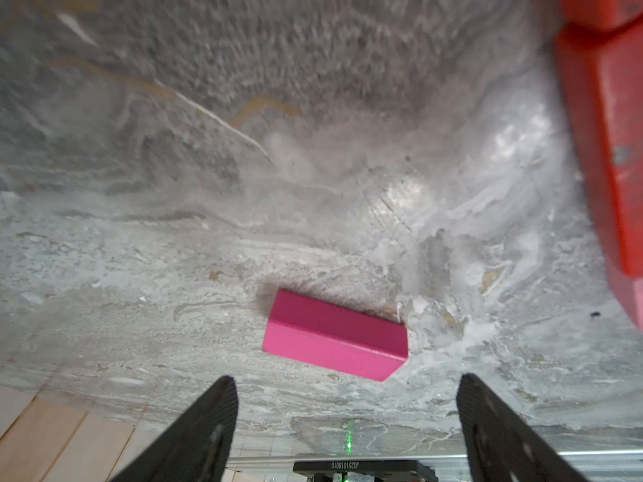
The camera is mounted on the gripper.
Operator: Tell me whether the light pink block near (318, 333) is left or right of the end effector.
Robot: left
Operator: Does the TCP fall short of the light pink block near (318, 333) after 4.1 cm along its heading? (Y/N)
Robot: N
